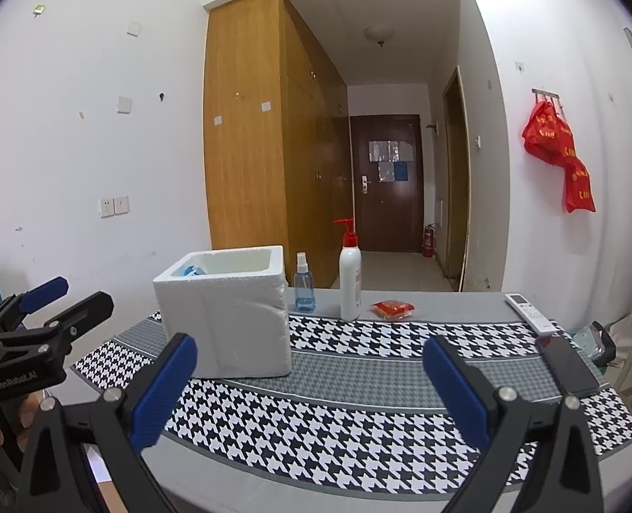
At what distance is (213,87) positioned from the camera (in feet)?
4.982

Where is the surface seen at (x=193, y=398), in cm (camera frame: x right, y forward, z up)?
(-17.0, 31.6, -19.9)

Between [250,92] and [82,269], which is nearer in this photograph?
[82,269]

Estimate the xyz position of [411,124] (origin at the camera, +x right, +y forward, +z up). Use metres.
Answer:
(1.399, 3.462, 1.916)

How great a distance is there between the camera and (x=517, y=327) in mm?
424

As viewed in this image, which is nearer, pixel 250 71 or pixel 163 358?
pixel 163 358

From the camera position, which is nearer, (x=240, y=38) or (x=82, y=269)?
(x=82, y=269)

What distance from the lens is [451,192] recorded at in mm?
2566

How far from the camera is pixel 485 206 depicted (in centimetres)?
155.7

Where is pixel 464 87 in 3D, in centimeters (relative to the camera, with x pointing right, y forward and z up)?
(118.8, 162.4, 134.1)

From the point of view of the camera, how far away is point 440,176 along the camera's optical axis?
3.102m

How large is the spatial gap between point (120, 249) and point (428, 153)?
150.93 inches

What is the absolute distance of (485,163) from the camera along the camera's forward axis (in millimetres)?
1472

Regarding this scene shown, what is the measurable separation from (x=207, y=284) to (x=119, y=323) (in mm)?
1163

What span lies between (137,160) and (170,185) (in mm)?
284

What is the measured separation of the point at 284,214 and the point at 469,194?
1473 mm

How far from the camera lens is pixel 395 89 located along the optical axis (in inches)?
133.39

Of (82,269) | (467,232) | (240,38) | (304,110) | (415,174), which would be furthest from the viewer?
(415,174)

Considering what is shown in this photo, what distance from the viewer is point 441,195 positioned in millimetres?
3122

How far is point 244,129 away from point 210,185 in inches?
17.88

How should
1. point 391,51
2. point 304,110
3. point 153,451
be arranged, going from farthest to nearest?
point 391,51, point 304,110, point 153,451

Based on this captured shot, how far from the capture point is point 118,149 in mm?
1008

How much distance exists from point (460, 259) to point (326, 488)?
115.83 inches
